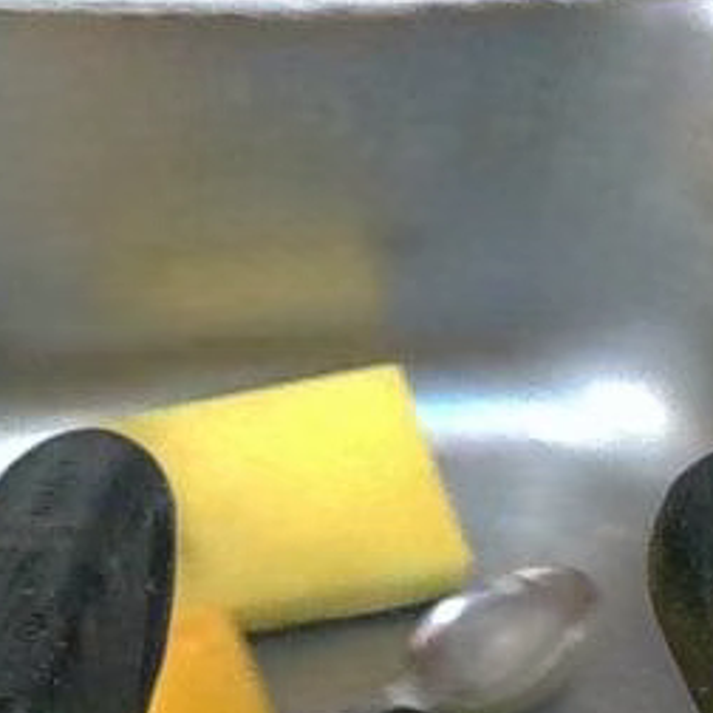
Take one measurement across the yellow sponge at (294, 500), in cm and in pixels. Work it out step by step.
Real size ≈ 6.4 cm
Endpoints: (272, 389), (318, 619)
Size in the image = √((318 − 272)² + (619 − 389)²) = 235 px
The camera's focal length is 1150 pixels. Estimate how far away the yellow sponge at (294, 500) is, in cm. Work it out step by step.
Depth = focal length × real size / size in the image = 1150 × 6.4 / 235 = 31.3 cm
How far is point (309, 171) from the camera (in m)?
0.28
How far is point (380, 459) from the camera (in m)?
0.31
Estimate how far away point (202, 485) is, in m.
0.30
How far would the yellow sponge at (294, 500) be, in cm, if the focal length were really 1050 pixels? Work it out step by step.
Depth = focal length × real size / size in the image = 1050 × 6.4 / 235 = 28.6 cm
